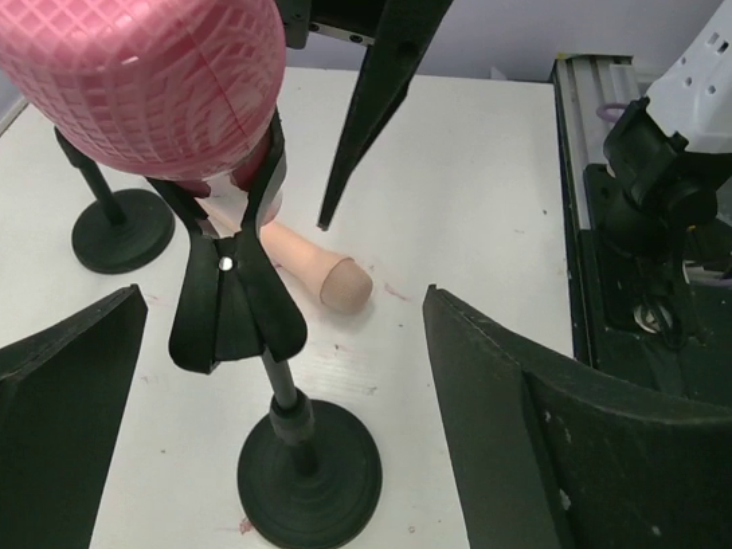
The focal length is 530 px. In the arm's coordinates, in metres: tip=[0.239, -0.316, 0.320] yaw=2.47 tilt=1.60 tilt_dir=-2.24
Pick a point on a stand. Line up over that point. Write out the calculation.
Stand: at (226, 300)
Where the gripper would land: (285, 311)
Error right in the image ≈ -0.016 m
Error up in the image ≈ 0.000 m
Image right, in the arm's axes = (cos(yaw), sin(yaw)) = (cos(2.47), sin(2.47)) = (-0.783, 0.622)
Image up, in the arm's axes = (-sin(yaw), cos(yaw)) = (-0.622, -0.783)
Move = error right × image right + error up × image up = -0.016 × (-0.783, 0.622) + 0.000 × (-0.622, -0.783) = (0.013, -0.010) m
New position = tip + move = (0.239, -0.316) + (0.013, -0.010) = (0.252, -0.326) m
Length of the move = √(0.013² + (-0.010)²) = 0.016 m
Already lined up (within 0.02 m)? 0.016 < 0.02, so yes
